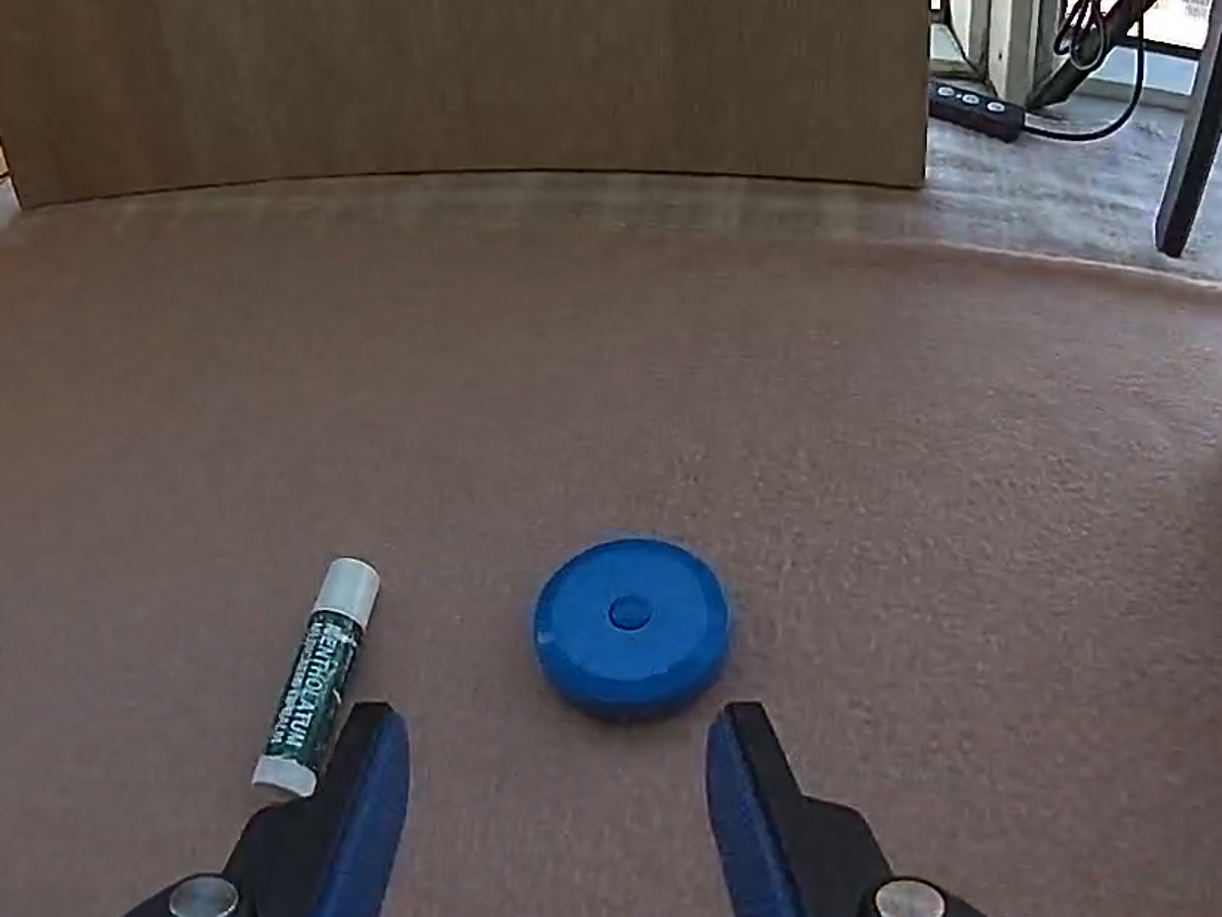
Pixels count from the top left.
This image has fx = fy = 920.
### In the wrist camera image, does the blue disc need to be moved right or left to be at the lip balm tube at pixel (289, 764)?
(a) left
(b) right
a

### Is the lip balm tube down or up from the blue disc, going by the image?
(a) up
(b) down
b

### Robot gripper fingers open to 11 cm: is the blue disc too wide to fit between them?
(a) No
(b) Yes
a

